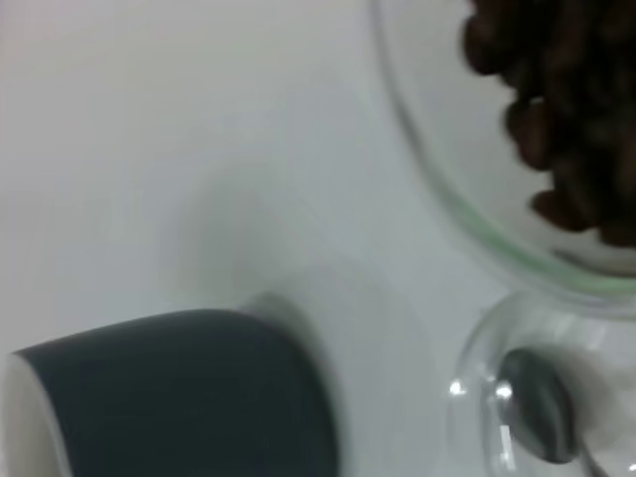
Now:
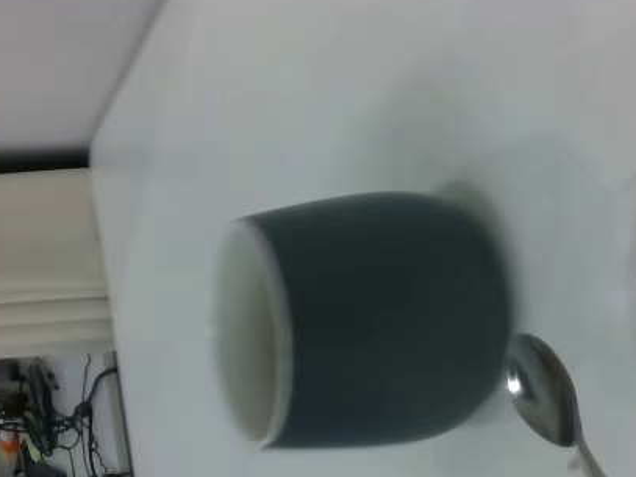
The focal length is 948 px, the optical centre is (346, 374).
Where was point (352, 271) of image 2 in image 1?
[148, 414]
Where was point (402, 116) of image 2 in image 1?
[215, 215]
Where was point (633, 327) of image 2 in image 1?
[451, 472]
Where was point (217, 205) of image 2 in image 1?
[38, 281]
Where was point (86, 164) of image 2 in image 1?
out of view
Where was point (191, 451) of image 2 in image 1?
out of view
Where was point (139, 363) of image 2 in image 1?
out of view
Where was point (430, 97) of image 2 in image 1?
[241, 200]
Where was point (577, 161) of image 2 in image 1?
[387, 290]
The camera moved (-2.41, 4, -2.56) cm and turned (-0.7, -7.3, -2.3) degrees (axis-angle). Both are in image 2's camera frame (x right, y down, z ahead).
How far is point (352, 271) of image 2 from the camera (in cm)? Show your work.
Match in image 1: (148, 414)
Lens distortion: small
Without the rotation = (148, 414) rotated by (0.7, 7.3, 2.3) degrees = (270, 396)
Shift in y = 396 - 271 = 125 px
Pixels from centre = 396 - 374 = 22 px
Depth = (focal length * move down - pixels from centre * move ahead) / shift = (948 * 4 - 22 * (-2.56)) / 125 = (3792 - (-56.32)) / 125 = 3848.32 / 125 = 30.8 cm
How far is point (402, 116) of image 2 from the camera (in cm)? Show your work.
Match in image 1: (215, 215)
Lens distortion: small
Without the rotation = (215, 215) rotated by (0.7, 7.3, 2.3) degrees = (343, 202)
Shift in y = 202 - 116 = 86 px
Pixels from centre = 202 - 374 = -172 px
Depth = (focal length * move down - pixels from centre * move ahead) / shift = (948 * 4 - (-172) * (-2.56)) / 86 = (3792 - 440.32) / 86 = 3351.68 / 86 = 39.0 cm
